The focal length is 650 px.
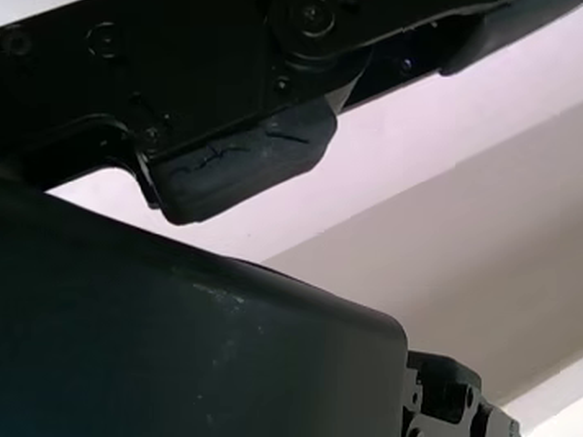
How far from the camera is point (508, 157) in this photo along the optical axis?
808mm

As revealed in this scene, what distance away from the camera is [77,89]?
76mm

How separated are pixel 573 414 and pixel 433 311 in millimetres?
236

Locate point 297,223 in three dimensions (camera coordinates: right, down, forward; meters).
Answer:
(0.007, 0.004, 0.661)

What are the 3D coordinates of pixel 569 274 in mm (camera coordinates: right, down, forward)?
(395, 80, 888)

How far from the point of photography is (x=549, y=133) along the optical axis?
80.9 centimetres

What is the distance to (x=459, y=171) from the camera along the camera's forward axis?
765 mm

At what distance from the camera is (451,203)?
31.77 inches

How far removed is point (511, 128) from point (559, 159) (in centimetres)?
15.7

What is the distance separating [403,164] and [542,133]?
26.6 cm

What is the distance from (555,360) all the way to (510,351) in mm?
68

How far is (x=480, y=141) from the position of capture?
70.1 cm

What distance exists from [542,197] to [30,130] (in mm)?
861

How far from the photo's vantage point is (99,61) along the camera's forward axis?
3.02 inches

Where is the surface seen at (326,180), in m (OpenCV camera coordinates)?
(0.033, -0.035, 0.586)

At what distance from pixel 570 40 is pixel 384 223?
32.2 cm

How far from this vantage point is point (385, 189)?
69.6 centimetres

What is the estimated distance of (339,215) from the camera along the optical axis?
704mm
